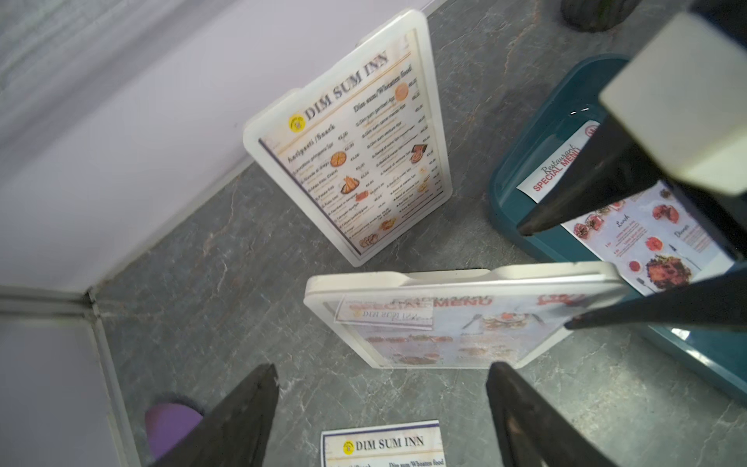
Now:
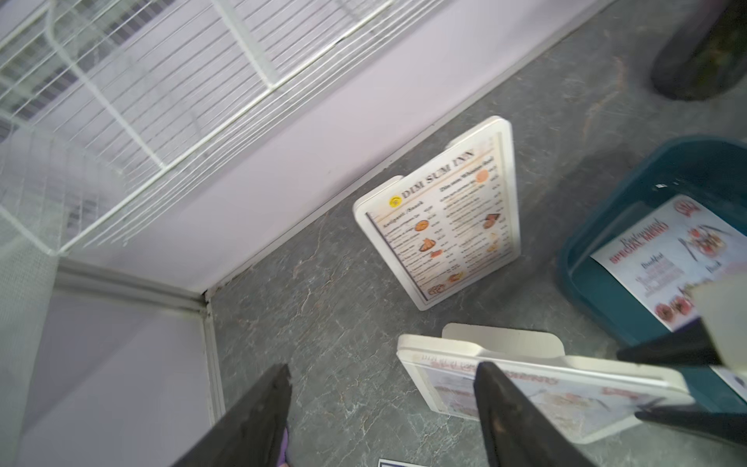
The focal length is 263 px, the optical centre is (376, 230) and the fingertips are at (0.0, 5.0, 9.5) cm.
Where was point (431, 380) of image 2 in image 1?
[360, 333]
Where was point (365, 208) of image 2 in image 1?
[256, 132]
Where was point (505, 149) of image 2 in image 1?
[424, 56]
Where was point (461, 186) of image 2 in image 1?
[379, 106]
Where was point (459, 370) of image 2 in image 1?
[384, 310]
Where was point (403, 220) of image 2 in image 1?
[313, 151]
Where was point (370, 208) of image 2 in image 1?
[264, 132]
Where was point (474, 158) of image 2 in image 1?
[389, 65]
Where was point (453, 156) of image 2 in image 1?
[363, 59]
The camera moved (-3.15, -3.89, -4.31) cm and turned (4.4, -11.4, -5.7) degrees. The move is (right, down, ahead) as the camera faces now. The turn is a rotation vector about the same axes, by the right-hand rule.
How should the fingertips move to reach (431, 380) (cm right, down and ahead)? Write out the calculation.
In image 1: (360, 333)
Lens distortion: small
Corrected for the turn = (360, 333) rotated by (-4.4, 11.4, 5.7) degrees = (401, 358)
Disparity in x = 401 - 431 = -30 px
Pixels from centre = 401 - 376 = 25 px
Depth = (focal length · move right - pixels from centre · move ahead) / disparity = (263 · (-3.15) - 25 · (-4.31)) / (-30) = (-828.45 - (-107.75)) / (-30) = -720.7 / (-30) = 24.0 cm
Right of the camera ≈ 5.0 cm
Down from the camera ≈ 12.9 cm
From the fingertips = (right, down, depth) - fingertips = (5.0, 12.9, 24.0) - (0.0, 5.0, 9.5) = (5.0, 7.9, 14.5) cm
Would closing now pinch that exact spot? no
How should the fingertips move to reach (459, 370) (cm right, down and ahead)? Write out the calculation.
In image 1: (384, 310)
Lens distortion: small, but non-square pixels can throw off triangulation
Depth by eye ≈ 19.9 cm
Right of the camera ≈ 6.3 cm
Down from the camera ≈ 10.0 cm
From the fingertips = (right, down, depth) - fingertips = (6.3, 10.0, 19.9) - (0.0, 5.0, 9.5) = (6.3, 5.0, 10.4) cm
Would closing now pinch that exact spot? no
